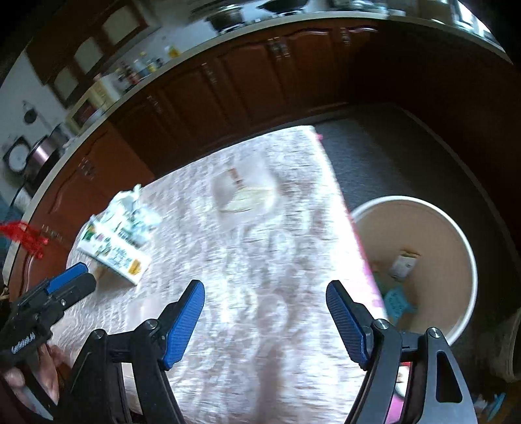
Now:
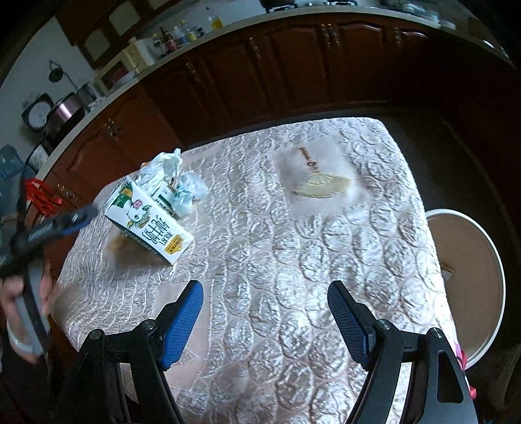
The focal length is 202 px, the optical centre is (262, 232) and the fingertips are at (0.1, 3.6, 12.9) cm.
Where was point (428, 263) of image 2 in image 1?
[339, 253]
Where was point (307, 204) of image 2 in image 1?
[232, 219]
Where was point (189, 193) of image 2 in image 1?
[145, 224]
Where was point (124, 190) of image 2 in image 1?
[90, 227]
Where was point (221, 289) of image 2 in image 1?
[169, 298]
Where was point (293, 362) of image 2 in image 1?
[222, 352]
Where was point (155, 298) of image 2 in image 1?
[127, 313]
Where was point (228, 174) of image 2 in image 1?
[175, 202]
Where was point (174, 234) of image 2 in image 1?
[133, 258]
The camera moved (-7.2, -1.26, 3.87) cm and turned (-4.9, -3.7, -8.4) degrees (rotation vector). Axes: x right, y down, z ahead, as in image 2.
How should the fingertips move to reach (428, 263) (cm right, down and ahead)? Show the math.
Same point in image 1: (339, 253)
Lens distortion: too large to triangulate
Estimated depth ~ 14.0 cm
Right of the camera ~ 15.5 cm
Down from the camera ~ 2.9 cm
Offset = (right, down, depth) - fingertips = (15.5, 2.9, 14.0) - (0.1, 3.6, 12.9) = (15.4, -0.7, 1.1) cm
Would the fingertips close on that exact spot? no
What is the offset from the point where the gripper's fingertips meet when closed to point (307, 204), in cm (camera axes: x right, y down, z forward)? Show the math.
Same point in image 1: (232, 219)
Lens distortion: small
With the camera's turn undone = (232, 219) rotated by (4.9, 3.7, 8.4) degrees = (248, 198)
Parallax in x = 248 - 307 = -59 px
Pixels from centre = 248 - 262 = -14 px
Depth = (focal length * move right - pixels from centre * move ahead) / parallax = (202 * (-7.2) - (-14) * 3.87) / (-59) = (-1454.4 - (-54.18)) / (-59) = -1400.22 / (-59) = 23.7 cm
Right of the camera = (x - centre x) * depth / focal length = (307 - 262) * 23.7 / 202 = 5.3 cm
Down from the camera = (y - centre y) * depth / focal length = (204 - 232) * 23.7 / 202 = -3.3 cm
Offset = (right, down, depth) - fingertips = (5.3, -3.3, 23.7) - (0.1, 3.6, 12.9) = (5.2, -6.9, 10.8) cm
Would the fingertips close on that exact spot? no
